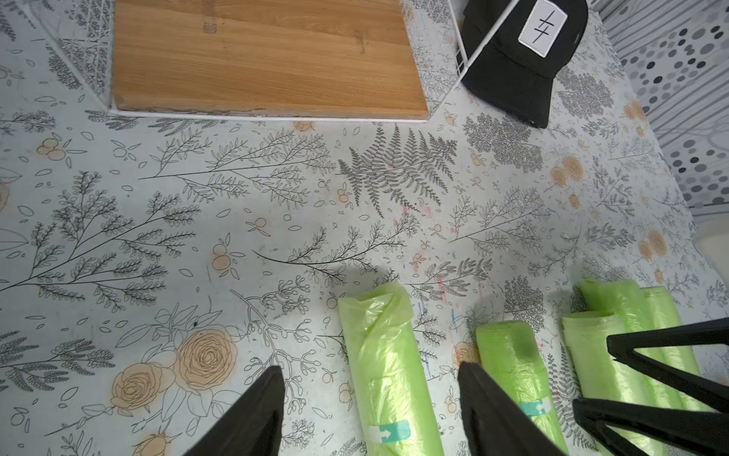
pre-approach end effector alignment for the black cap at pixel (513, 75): 0.20 metres to the right / 0.11 metres up
